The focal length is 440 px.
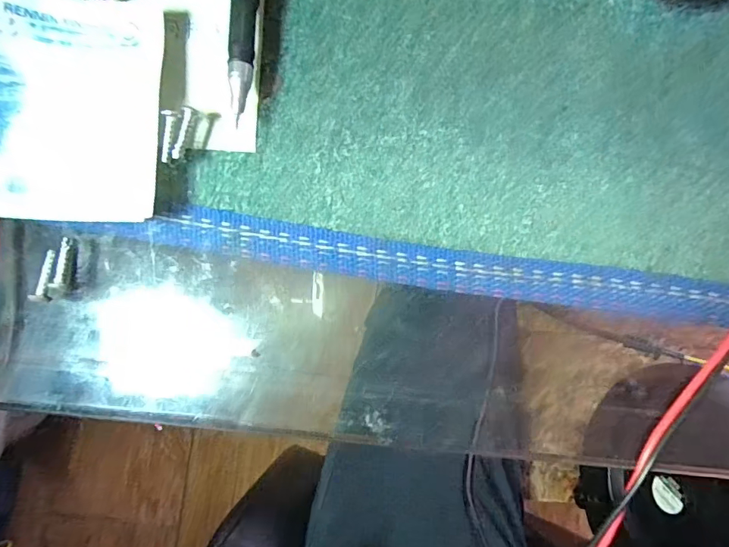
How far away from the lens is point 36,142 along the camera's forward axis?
13.5 cm

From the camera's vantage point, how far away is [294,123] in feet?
0.493

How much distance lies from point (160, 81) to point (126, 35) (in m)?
0.018

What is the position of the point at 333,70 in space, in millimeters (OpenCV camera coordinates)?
(-11, -69, 151)

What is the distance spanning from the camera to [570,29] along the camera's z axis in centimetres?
15.2

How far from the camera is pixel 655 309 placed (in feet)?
0.503

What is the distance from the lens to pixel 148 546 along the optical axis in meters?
0.812

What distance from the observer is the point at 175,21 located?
5.78 inches

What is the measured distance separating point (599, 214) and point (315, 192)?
0.320ft

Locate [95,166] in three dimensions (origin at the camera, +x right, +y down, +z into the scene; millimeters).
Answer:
(-82, -33, 135)

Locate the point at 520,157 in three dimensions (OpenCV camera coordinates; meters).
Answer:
(0.053, -0.040, 0.151)

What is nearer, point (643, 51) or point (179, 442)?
point (643, 51)

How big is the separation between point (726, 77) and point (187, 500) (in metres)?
0.936

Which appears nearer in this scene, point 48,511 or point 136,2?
point 136,2

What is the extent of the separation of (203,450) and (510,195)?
83.4cm

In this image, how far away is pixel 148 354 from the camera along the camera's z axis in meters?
0.254

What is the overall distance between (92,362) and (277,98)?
15.3 centimetres

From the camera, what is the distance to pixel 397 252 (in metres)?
0.153

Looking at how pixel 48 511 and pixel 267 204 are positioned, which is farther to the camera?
pixel 48 511

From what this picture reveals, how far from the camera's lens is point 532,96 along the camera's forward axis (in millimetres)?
152
